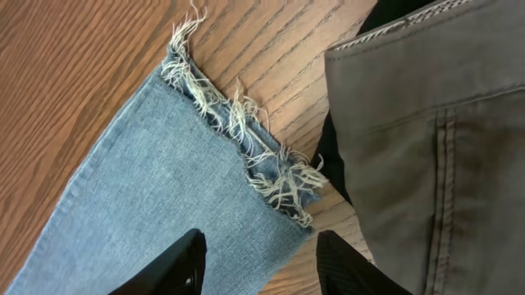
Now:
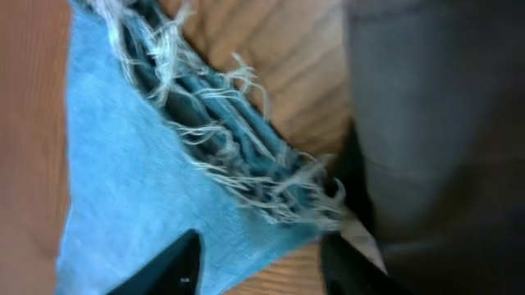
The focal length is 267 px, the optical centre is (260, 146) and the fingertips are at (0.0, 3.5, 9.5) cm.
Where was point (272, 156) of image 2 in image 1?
[272, 156]
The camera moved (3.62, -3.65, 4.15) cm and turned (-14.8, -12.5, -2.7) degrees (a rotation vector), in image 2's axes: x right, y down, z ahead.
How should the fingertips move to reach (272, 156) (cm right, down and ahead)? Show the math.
In image 1: (272, 156)
Lens distortion: small
Corrected for the turn = (272, 156) rotated by (14.8, 12.5, 2.7) degrees = (334, 87)
Disparity in y = 87 - 156 = -69 px
Pixels from centre = 87 - 146 = -59 px
Depth = (focal length * move down - pixels from centre * move ahead) / disparity = (267 * (-3.65) - (-59) * 4.15) / (-69) = (-974.55 - (-244.85)) / (-69) = -729.7 / (-69) = 10.6 cm
Right of the camera = (x - centre x) * depth / focal length = (272 - 260) * 10.6 / 267 = 0.5 cm
Down from the camera = (y - centre y) * depth / focal length = (156 - 146) * 10.6 / 267 = 0.4 cm
From the fingertips = (right, down, depth) - fingertips = (0.5, 0.4, 10.6) - (0.0, 3.5, 9.5) = (0.5, -3.1, 1.1) cm
Between the fingers? no
